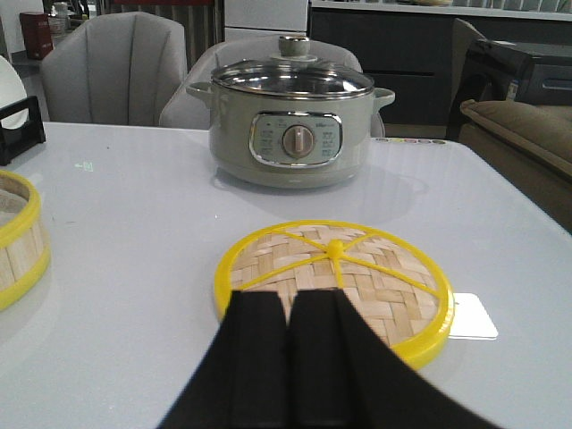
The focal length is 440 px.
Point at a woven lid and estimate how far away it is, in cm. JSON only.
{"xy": [398, 290], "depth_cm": 38.3}
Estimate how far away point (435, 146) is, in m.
0.87
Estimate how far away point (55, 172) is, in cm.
65.4
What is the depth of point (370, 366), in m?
0.08
